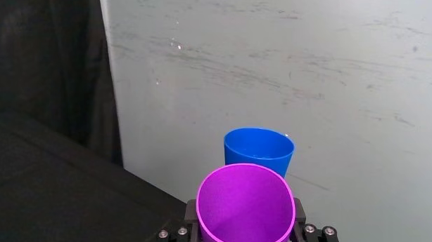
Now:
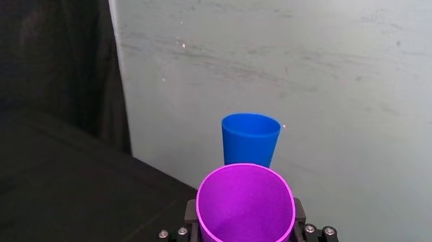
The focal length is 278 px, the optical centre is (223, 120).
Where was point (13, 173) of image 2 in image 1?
out of view
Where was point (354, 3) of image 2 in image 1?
[367, 4]
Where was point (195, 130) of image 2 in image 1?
[191, 137]
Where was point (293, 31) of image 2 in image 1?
[298, 34]
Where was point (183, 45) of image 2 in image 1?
[178, 47]
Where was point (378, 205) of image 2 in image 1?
[388, 222]
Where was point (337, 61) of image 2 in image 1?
[346, 67]
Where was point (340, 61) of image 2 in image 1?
[350, 67]
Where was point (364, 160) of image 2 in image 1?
[374, 173]
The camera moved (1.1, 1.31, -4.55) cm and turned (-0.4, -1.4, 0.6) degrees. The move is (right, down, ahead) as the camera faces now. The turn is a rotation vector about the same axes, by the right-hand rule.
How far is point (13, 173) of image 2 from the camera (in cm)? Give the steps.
Match in image 1: out of view, so can't triangulate
Depth by eye: about 48.0 cm
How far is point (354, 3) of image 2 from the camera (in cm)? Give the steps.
Match in image 1: (367, 4)
Lens distortion: small
Corrected for the turn = (367, 4) rotated by (0.4, 1.4, -0.6) degrees = (375, -1)
Parallax in x = 375 - 354 = 21 px
Pixels from centre = 375 - 223 = 152 px
Depth = (focal length * move right - pixels from centre * move ahead) / parallax = (278 * 1.1 - 152 * (-4.55)) / 21 = (305.8 - (-691.6)) / 21 = 997.4 / 21 = 47.5 cm
